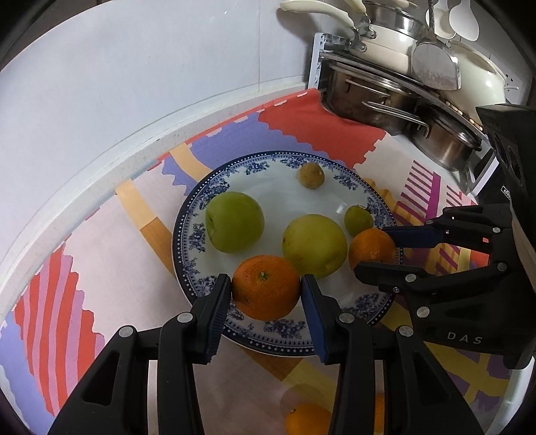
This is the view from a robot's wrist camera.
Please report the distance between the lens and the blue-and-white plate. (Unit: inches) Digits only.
9.0
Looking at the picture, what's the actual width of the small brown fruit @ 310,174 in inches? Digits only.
1.2
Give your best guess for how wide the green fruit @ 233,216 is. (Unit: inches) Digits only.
1.8
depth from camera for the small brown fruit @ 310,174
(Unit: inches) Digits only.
8.2
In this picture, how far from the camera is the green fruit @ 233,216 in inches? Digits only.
5.9
